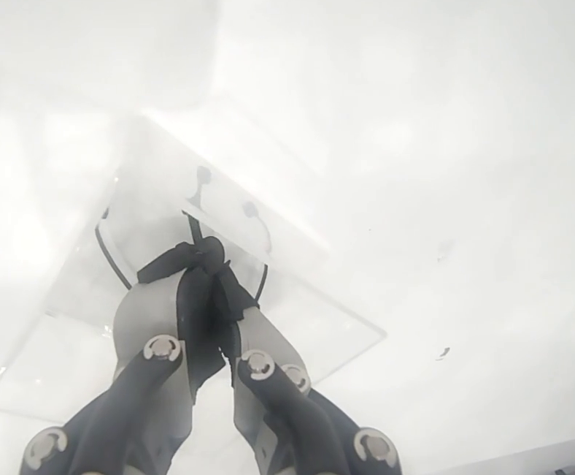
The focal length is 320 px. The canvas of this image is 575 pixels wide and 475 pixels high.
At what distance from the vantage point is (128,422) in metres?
0.06

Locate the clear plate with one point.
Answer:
(309, 313)

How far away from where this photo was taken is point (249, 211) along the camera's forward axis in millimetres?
124

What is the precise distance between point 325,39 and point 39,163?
9.4 centimetres

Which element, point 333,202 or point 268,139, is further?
point 333,202

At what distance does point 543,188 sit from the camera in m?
0.16

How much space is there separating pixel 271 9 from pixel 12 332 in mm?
155

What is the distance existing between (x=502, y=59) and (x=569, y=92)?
0.03 meters

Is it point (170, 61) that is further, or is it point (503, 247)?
point (503, 247)

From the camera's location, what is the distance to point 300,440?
0.07 meters

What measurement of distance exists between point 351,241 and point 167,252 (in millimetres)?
76

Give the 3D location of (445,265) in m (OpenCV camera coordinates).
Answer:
(0.069, 0.015, 0.170)

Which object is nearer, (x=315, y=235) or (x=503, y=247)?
(x=315, y=235)

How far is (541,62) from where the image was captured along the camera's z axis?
130 mm

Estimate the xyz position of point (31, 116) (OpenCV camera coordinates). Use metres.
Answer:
(-0.075, -0.036, 0.087)

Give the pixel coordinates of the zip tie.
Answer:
(193, 226)

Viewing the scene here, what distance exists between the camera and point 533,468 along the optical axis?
109.29 inches

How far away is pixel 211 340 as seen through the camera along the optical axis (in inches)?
4.11

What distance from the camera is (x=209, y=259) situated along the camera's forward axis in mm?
122
